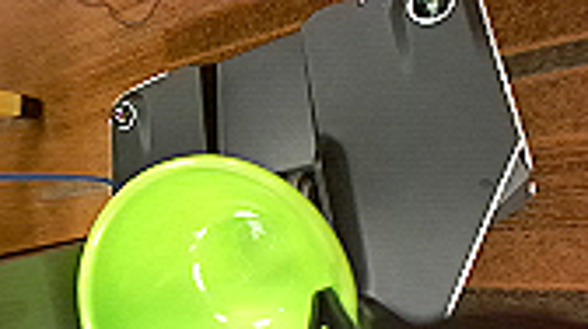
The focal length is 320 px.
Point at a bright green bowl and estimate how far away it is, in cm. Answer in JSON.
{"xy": [211, 250], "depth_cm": 16.0}
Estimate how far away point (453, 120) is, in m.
0.37
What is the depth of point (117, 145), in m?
0.60
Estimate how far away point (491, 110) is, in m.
0.36
